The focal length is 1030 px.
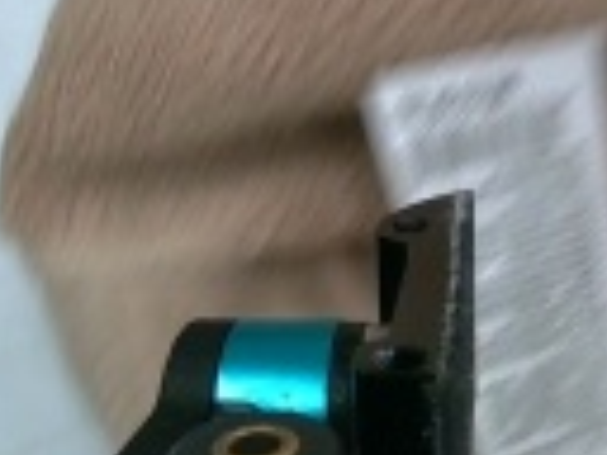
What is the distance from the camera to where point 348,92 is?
136mm

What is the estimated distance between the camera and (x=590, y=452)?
157 mm

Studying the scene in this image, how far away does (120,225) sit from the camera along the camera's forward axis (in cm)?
14.0

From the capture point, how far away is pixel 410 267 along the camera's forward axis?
0.090m

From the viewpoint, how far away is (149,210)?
0.457 ft

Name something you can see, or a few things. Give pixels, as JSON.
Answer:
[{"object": "white care label", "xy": [528, 315]}]

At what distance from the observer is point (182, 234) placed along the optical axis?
0.141 meters

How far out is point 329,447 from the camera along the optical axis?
7.0 centimetres

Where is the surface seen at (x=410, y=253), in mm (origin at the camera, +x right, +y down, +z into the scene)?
(10, 2, 93)

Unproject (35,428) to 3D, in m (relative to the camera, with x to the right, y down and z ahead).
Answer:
(-0.048, 0.037, 0.201)

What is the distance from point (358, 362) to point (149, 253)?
0.227 feet

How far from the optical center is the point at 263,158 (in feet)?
0.452
